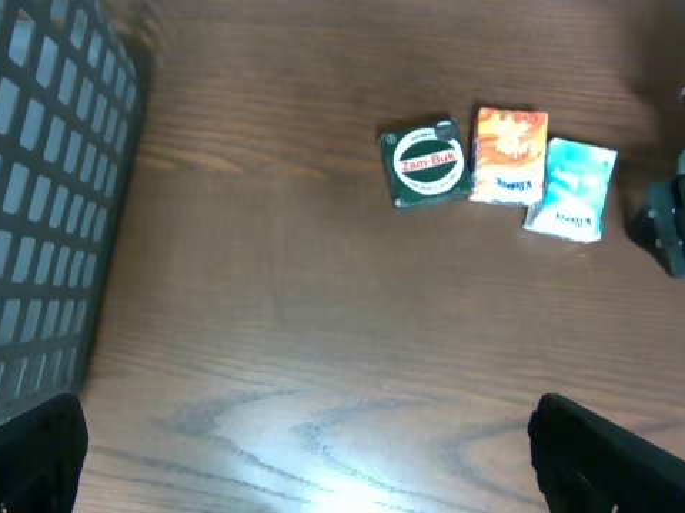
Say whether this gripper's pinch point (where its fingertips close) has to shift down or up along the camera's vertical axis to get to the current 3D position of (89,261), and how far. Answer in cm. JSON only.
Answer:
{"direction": "up", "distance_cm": 3.0}

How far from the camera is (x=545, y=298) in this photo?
39.1 cm

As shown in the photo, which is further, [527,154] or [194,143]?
[194,143]

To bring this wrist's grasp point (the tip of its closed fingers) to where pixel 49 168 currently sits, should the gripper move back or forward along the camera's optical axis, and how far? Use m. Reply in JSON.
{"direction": "forward", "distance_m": 0.160}

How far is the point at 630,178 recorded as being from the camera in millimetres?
405

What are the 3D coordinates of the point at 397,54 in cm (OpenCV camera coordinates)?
(4.8, -17.9, 41.6)

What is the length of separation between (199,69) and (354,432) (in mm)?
345

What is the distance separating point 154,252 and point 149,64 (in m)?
0.175

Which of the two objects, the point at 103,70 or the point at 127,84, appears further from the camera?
the point at 127,84

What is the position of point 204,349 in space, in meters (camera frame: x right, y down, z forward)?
(-0.116, 0.079, 0.381)

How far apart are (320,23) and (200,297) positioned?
26.8 centimetres

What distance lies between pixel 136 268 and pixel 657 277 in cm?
43.3

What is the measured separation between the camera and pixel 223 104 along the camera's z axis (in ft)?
1.335

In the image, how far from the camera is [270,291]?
388 millimetres

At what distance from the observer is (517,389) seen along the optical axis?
0.382 metres

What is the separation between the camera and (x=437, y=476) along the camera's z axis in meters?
0.373

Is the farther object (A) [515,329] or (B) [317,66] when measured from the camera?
(B) [317,66]

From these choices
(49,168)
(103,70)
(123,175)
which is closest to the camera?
(49,168)

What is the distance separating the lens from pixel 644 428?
38.0cm

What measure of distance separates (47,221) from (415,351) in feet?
0.928

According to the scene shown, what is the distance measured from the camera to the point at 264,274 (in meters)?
0.389

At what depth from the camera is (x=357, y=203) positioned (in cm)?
39.8

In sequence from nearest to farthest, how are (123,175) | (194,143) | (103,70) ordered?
(103,70), (123,175), (194,143)

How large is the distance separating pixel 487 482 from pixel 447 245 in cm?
19.0

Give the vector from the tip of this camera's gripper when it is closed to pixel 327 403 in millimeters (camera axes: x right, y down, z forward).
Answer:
(-4, 86, 283)

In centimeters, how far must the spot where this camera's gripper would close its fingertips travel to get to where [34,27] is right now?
24.4

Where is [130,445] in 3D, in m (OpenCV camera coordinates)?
(-0.176, 0.158, 0.370)
